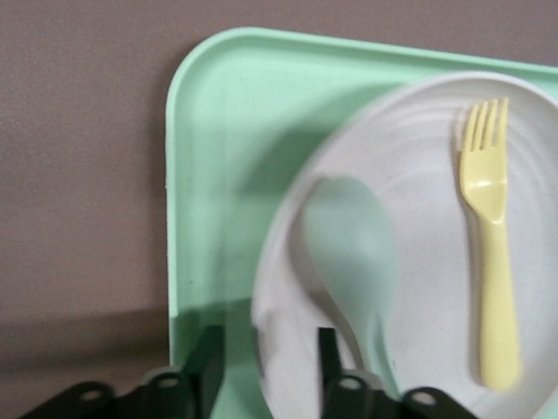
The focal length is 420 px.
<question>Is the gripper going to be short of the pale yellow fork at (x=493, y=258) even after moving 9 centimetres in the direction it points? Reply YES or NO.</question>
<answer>NO</answer>
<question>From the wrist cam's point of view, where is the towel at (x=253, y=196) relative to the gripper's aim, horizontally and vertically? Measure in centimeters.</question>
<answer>not visible</answer>
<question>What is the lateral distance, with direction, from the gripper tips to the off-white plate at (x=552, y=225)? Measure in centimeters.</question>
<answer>15.7 centimetres right</answer>
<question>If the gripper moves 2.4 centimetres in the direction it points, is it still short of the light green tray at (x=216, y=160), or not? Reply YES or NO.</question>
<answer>NO</answer>
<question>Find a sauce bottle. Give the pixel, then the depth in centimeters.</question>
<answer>no sauce bottle in this image</answer>
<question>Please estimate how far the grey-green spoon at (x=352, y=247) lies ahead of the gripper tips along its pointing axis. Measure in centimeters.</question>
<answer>1.0 centimetres</answer>
